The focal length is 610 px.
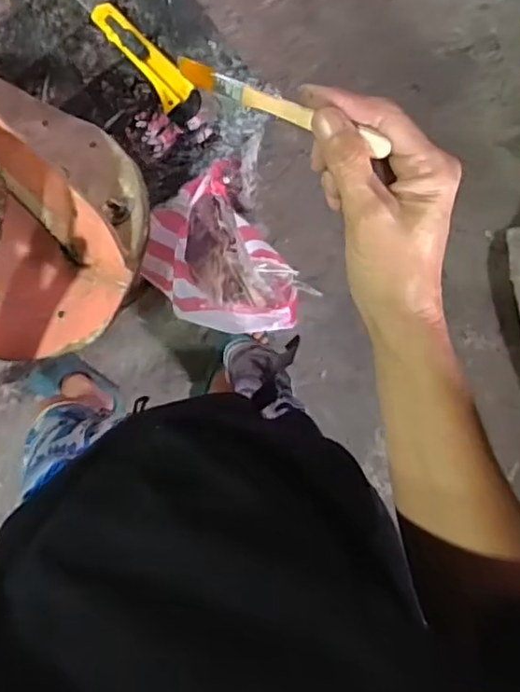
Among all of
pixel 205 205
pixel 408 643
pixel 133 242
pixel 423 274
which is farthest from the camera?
pixel 205 205

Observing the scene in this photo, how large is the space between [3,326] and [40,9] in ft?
1.253

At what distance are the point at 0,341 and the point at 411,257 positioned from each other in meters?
0.265

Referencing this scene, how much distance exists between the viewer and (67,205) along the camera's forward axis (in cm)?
36.3

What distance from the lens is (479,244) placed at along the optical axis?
142.5 centimetres

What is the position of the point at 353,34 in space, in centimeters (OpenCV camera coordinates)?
(21.3, -71.1, 131.4)

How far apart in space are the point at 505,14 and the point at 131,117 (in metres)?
1.180

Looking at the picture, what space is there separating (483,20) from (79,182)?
4.405ft

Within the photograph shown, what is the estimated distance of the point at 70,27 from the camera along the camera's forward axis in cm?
57.1

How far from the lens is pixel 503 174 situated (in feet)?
4.601

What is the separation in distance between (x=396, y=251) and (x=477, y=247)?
1.203 m

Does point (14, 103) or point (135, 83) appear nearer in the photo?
point (14, 103)

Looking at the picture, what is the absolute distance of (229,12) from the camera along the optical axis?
137.9cm

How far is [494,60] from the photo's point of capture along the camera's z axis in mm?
1378

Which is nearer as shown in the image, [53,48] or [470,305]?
[53,48]

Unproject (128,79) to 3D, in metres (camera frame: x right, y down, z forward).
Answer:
(-0.136, -0.277, 0.584)

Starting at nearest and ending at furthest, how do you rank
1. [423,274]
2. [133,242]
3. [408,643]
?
[423,274] → [133,242] → [408,643]

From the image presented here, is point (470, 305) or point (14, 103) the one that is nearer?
point (14, 103)

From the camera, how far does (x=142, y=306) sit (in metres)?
1.394

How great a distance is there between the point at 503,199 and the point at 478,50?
35.4 centimetres

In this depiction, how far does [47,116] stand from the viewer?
18.01 inches

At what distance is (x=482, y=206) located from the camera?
4.608 feet

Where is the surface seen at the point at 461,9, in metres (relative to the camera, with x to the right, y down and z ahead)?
(0.480, -0.803, 1.394)
